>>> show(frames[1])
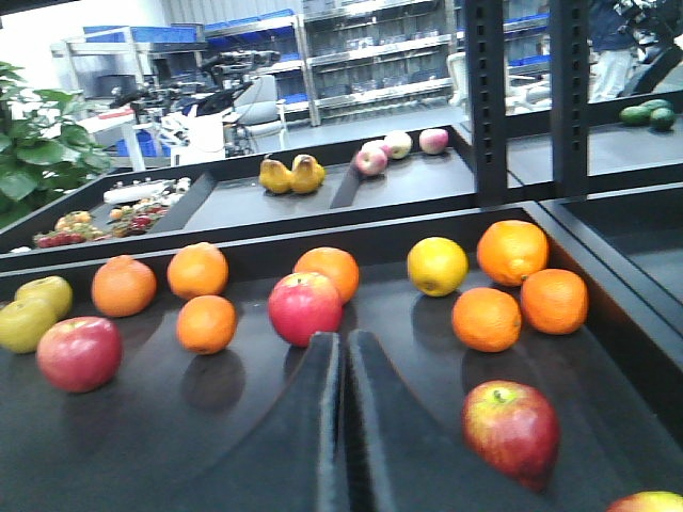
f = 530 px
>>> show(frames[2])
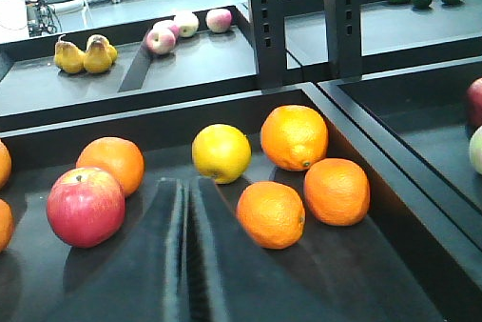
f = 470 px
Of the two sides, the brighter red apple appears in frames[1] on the right.
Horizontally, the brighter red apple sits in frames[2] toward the left.
